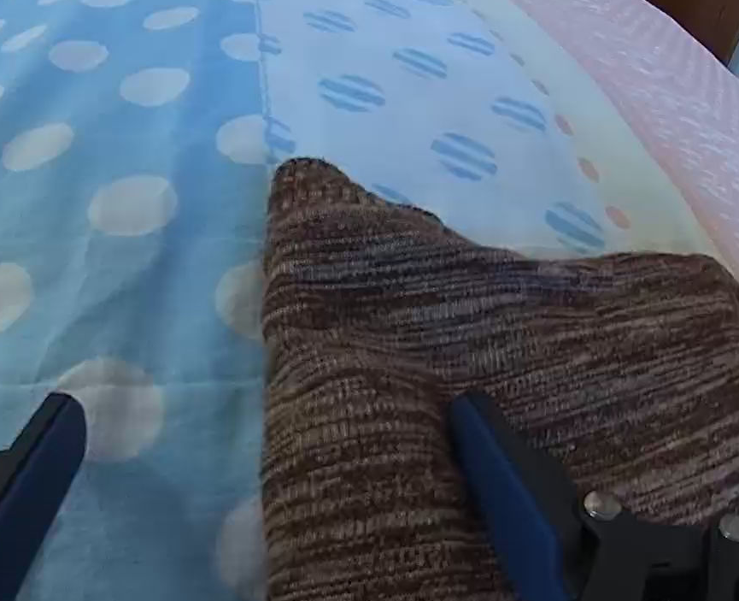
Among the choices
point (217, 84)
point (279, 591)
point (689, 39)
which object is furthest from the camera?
point (689, 39)

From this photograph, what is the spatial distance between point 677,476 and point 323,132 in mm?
173

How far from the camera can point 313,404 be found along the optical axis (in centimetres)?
10.7

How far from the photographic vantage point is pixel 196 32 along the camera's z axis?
0.232 metres

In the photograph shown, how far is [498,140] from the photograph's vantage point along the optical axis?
0.223m

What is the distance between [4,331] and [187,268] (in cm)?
6.0

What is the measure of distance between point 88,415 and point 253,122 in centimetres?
12.9

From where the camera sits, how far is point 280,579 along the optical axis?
0.091 meters

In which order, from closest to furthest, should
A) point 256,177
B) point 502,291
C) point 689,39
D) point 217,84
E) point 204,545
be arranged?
point 204,545 < point 502,291 < point 256,177 < point 217,84 < point 689,39

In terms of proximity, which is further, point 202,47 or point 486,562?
point 202,47

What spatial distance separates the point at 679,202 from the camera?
23.5 centimetres

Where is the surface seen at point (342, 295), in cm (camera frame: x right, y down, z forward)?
(-0.7, -0.1, 12.8)

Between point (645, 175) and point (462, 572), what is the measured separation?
0.226 meters

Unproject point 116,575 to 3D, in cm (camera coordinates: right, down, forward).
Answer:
(-5.6, 6.8, 10.3)

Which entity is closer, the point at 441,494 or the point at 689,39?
the point at 441,494

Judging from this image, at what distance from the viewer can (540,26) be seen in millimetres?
348

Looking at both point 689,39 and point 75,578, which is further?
point 689,39

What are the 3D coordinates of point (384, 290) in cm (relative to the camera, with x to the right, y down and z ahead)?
(0.4, -0.2, 13.1)

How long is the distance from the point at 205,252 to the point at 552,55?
0.915 ft

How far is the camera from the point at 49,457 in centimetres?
8.5

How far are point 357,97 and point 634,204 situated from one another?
13.7 cm

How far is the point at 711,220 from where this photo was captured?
233 mm

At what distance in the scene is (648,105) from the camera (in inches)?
12.01
